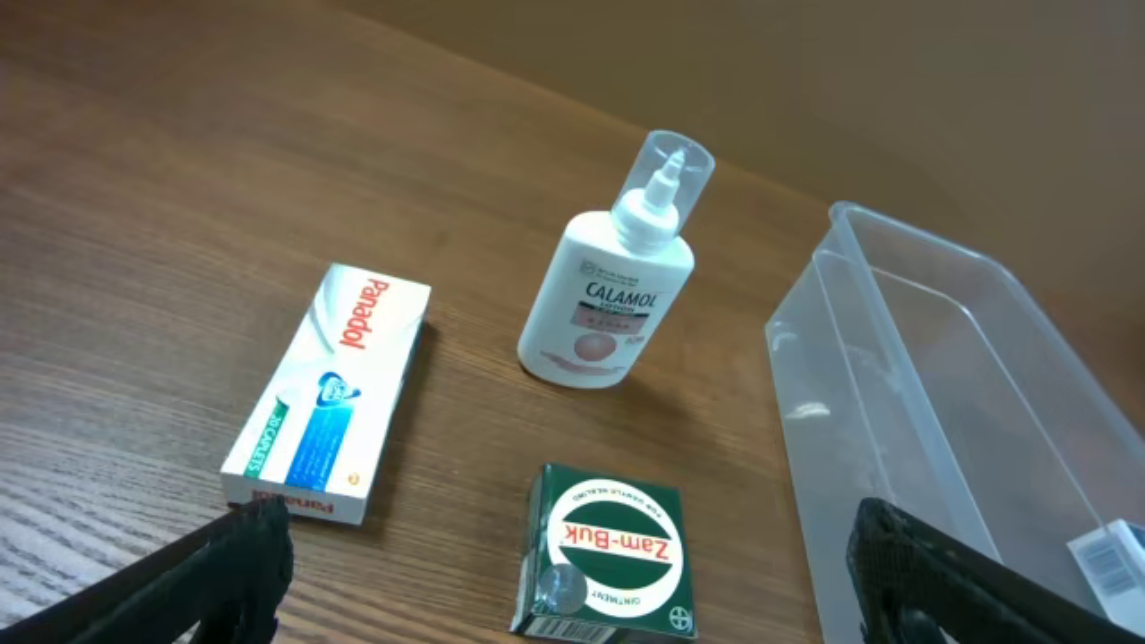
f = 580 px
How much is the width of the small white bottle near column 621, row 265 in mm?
60
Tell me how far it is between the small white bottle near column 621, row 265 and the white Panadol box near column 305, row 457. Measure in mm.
146
